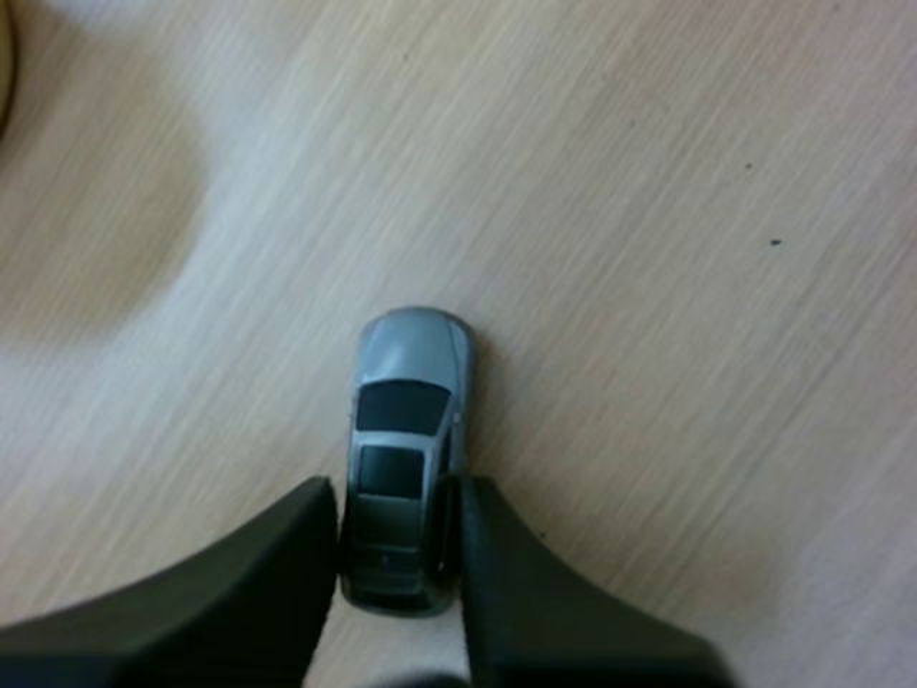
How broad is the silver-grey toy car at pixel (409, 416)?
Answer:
25 mm
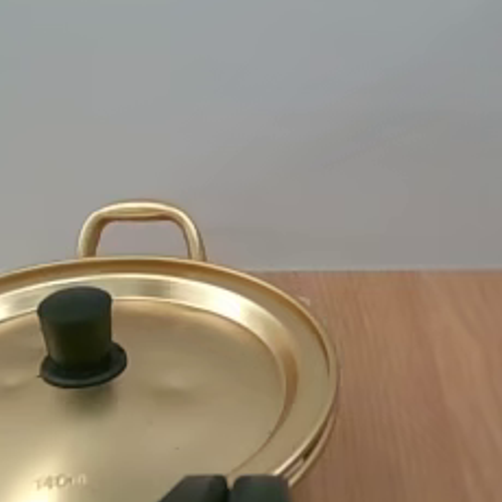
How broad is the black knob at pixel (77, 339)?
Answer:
20 mm
